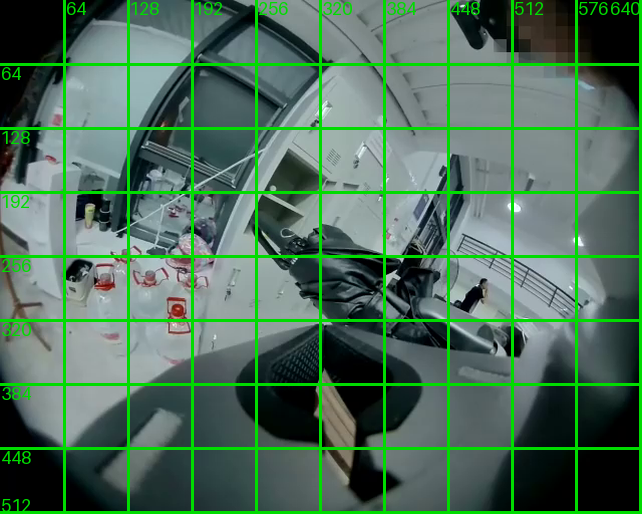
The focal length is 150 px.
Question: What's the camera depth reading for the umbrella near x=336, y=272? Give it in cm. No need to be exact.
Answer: 14 centimeters

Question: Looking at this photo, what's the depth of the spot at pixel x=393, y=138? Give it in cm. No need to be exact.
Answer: 129 centimeters

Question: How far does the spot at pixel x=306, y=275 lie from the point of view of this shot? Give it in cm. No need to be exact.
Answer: 15 centimeters

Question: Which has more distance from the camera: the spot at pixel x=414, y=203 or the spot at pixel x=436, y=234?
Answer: the spot at pixel x=436, y=234

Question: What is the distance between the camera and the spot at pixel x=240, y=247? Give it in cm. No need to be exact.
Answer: 63 centimeters

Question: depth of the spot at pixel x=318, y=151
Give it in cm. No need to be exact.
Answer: 61 centimeters

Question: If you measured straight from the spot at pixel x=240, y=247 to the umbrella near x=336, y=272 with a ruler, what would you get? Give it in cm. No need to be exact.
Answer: 63 centimeters

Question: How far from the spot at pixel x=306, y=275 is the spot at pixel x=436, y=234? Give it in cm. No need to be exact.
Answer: 511 centimeters

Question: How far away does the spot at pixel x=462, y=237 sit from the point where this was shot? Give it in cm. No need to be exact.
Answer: 412 centimeters

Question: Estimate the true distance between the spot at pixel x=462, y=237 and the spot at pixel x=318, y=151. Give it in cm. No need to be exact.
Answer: 602 centimeters

